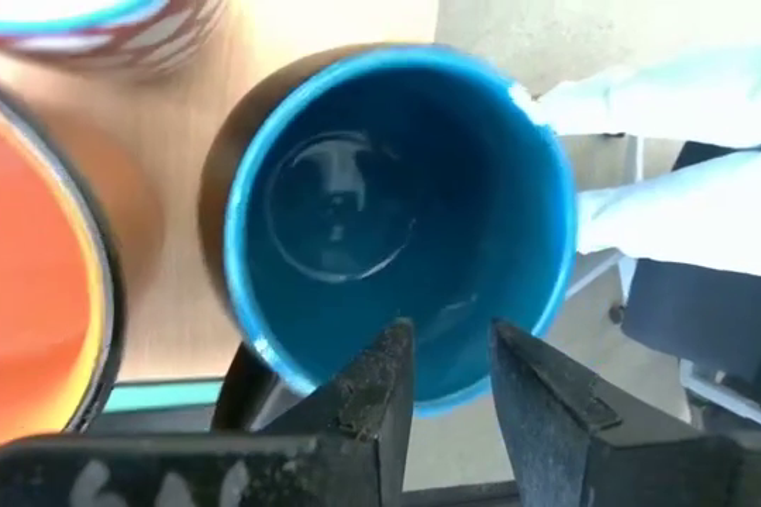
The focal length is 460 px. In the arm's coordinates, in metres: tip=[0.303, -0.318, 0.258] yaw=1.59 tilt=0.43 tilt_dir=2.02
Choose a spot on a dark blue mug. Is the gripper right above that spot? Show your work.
Dark blue mug: pixel (327, 178)
Where the gripper would land: (353, 269)
Error right in the picture ~ -0.008 m
Error up in the picture ~ 0.038 m
Picture right, in the arm's axes = (cos(yaw), sin(yaw)) = (cos(1.59), sin(1.59)) = (-0.019, 1.000)
Picture up, in the arm's axes = (-sin(yaw), cos(yaw)) = (-1.000, -0.019)
Move = error right * picture right + error up * picture up = -0.008 * (-0.019, 1.000) + 0.038 * (-1.000, -0.019) = (-0.038, -0.009) m
New position = tip + move = (0.303, -0.318) + (-0.038, -0.009) = (0.265, -0.327) m
Distance to move = sqrt((-0.038)**2 + (-0.009)**2) = 0.039 m
Lined up (within 0.02 m)? 0.039 >= 0.02, so no
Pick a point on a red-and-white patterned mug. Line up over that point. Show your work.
Red-and-white patterned mug: pixel (130, 40)
Where the gripper would land: (353, 269)
Error right in the picture ~ -0.065 m
Error up in the picture ~ 0.067 m
Picture right, in the arm's axes = (cos(yaw), sin(yaw)) = (cos(1.59), sin(1.59)) = (-0.019, 1.000)
Picture up, in the arm's axes = (-sin(yaw), cos(yaw)) = (-1.000, -0.019)
Move = error right * picture right + error up * picture up = -0.065 * (-0.019, 1.000) + 0.067 * (-1.000, -0.019) = (-0.066, -0.066) m
New position = tip + move = (0.303, -0.318) + (-0.066, -0.066) = (0.237, -0.384) m
Distance to move = sqrt((-0.066)**2 + (-0.066)**2) = 0.093 m
Lined up already (within 0.02 m)? 0.093 >= 0.02, so no
